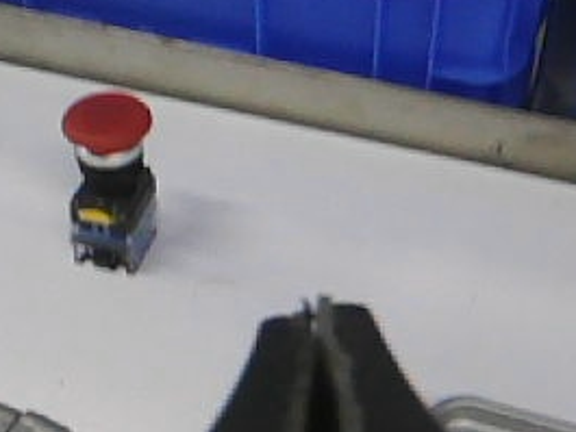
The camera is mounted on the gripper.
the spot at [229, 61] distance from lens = 57.1 cm
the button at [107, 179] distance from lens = 46.6 cm
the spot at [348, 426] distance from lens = 9.0 cm
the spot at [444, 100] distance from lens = 54.7 cm
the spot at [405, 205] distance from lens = 53.9 cm
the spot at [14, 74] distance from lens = 60.8 cm
